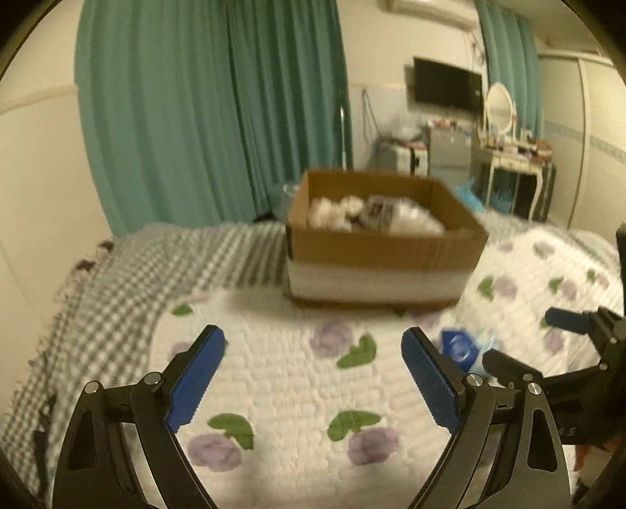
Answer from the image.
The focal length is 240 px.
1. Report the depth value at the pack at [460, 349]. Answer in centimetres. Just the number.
18.5
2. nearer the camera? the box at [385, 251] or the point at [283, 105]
box at [385, 251]
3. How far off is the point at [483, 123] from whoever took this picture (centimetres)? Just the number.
144.3
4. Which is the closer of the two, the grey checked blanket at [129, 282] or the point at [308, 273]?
point at [308, 273]
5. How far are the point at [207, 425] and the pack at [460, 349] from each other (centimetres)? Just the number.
23.7
